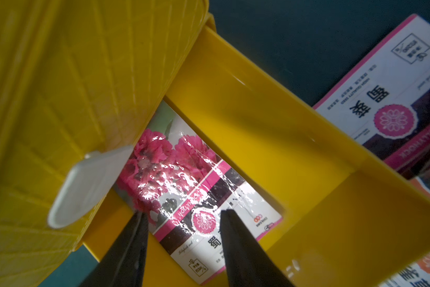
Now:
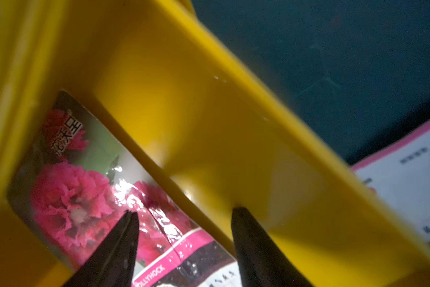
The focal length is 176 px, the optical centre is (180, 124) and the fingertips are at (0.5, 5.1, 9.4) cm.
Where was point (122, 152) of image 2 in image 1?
[175, 118]
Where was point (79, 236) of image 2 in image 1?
[143, 178]
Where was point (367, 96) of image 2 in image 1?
[307, 77]
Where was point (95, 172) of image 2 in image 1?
[157, 132]
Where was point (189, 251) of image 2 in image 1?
[215, 179]
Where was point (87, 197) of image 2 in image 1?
[150, 150]
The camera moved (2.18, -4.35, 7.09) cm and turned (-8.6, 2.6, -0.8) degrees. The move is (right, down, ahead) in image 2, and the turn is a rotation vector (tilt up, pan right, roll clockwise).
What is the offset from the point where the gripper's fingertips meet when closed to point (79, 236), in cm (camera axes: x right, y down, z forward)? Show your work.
Match in image 1: (143, 178)
Lens distortion: small
Corrected for the turn = (143, 178) rotated by (8.6, -2.6, 0.8) degrees = (135, 150)
Parallax in y = 150 - 236 = -86 px
Pixels from centre = 150 - 124 = 26 px
Depth = (focal length * move down - pixels from centre * move ahead) / parallax = (176 * (-4.35) - 26 * 7.09) / (-86) = (-765.6 - 184.34) / (-86) = -949.94 / (-86) = 11.0 cm
Right of the camera ~ -6.3 cm
Down from the camera ~ 6.6 cm
From the fingertips = (right, down, depth) - fingertips = (-6.3, 6.6, 11.0) - (0.5, 5.1, 9.4) = (-6.8, 1.5, 1.6) cm
Between the fingers? no
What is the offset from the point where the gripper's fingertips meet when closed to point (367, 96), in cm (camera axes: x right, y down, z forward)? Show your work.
Match in image 1: (307, 77)
Lens distortion: small
Corrected for the turn = (307, 77) rotated by (8.6, -2.6, 0.8) degrees = (302, 51)
Parallax in x = 302 - 367 = -65 px
Pixels from centre = 302 - 180 = 122 px
Depth = (focal length * move right - pixels from centre * move ahead) / parallax = (176 * 2.18 - 122 * 7.09) / (-65) = (383.68 - 864.98) / (-65) = -481.3 / (-65) = 7.4 cm
Right of the camera = (x - centre x) * depth / focal length = (367 - 180) * 7.4 / 176 = 7.9 cm
Down from the camera = (y - centre y) * depth / focal length = (96 - 124) * 7.4 / 176 = -1.2 cm
From the fingertips = (right, down, depth) - fingertips = (7.9, -1.2, 7.4) - (0.5, 5.1, 9.4) = (7.4, -6.3, -2.0) cm
Between the fingers? no
